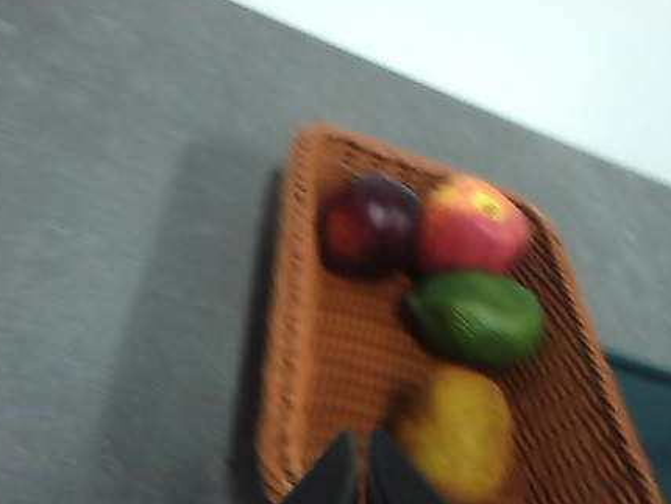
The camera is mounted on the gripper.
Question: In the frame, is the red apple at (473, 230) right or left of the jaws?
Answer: right

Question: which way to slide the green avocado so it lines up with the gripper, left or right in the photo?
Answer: left

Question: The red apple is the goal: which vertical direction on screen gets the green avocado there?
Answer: up

